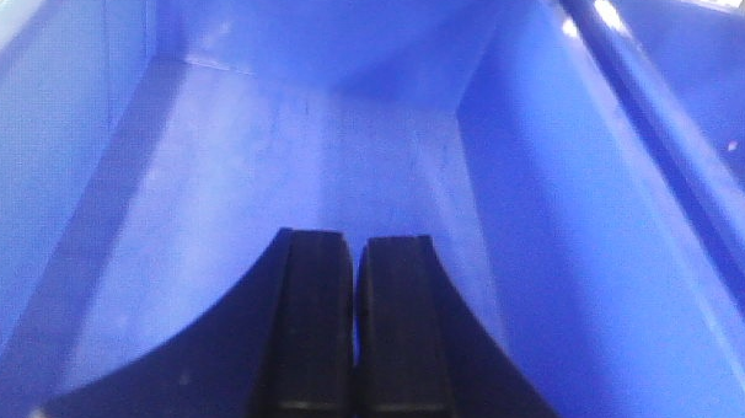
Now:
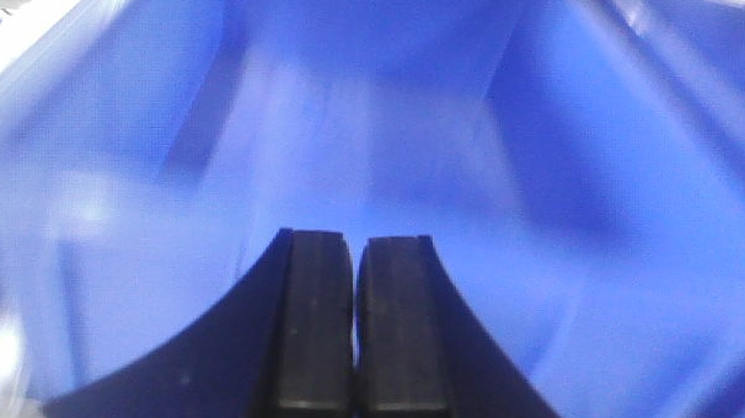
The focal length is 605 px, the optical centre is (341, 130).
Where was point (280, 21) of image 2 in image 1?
[225, 22]
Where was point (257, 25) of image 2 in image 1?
[197, 25]
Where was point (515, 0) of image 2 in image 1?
[494, 7]
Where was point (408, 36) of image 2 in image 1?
[372, 42]
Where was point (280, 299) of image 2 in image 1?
on the gripper
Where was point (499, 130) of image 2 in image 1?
[470, 155]
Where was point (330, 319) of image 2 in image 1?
on the gripper
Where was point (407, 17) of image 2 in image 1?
[371, 22]
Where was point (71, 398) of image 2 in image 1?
on the gripper
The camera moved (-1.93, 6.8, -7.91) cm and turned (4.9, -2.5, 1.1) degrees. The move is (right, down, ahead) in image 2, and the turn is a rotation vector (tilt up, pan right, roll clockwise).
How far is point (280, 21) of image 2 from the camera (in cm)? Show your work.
Match in image 1: (225, 22)
Lens distortion: small
Without the rotation = (225, 22) rotated by (-4.9, 2.5, -1.1) degrees = (252, 77)
Disparity in y = 77 - 21 = 56 px
Pixels from centre = 77 - 130 = -53 px
Depth = (focal length * move down - pixels from centre * move ahead) / disparity = (605 * 6.8 - (-53) * (-7.91)) / 56 = (4114 - 419.23) / 56 = 3694.77 / 56 = 66.0 cm
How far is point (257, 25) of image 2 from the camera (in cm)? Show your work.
Match in image 1: (197, 25)
Lens distortion: small
Without the rotation = (197, 25) rotated by (-4.9, 2.5, -1.1) degrees = (225, 81)
Disparity in y = 81 - 25 = 56 px
Pixels from centre = 81 - 130 = -49 px
Depth = (focal length * move down - pixels from centre * move ahead) / disparity = (605 * 6.8 - (-49) * (-7.91)) / 56 = (4114 - 387.59) / 56 = 3726.41 / 56 = 66.5 cm
